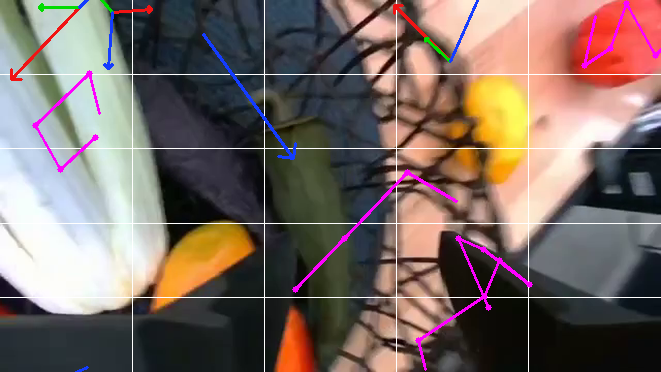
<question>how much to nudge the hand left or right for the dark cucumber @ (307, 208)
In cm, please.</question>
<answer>Left 2.3 centimetres</answer>
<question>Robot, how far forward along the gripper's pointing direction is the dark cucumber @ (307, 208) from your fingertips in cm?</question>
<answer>5.6 centimetres</answer>
